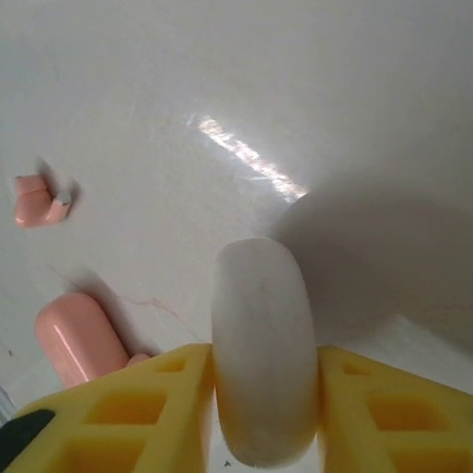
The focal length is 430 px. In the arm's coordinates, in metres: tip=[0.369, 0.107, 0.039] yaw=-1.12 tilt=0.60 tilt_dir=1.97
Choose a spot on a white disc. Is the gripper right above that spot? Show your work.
White disc: at (259, 310)
Where the gripper would land: (318, 306)
Error right in the picture: about 0.003 m
Error up in the picture: about 0.021 m
Picture right, in the arm's axes = (cos(yaw), sin(yaw)) = (cos(-1.12), sin(-1.12)) = (0.436, -0.900)
Picture up, in the arm's axes = (-sin(yaw), cos(yaw)) = (0.900, 0.436)
Move = error right * picture right + error up * picture up = 0.003 * (0.436, -0.900) + 0.021 * (0.900, 0.436) = (0.020, 0.006) m
Target = tip + move = (0.369, 0.107) + (0.020, 0.006) = (0.389, 0.113) m
Distance to move = sqrt(0.020^2 + 0.006^2) = 0.021 m
Lined up (within 0.02 m)? 0.021 >= 0.02, so no
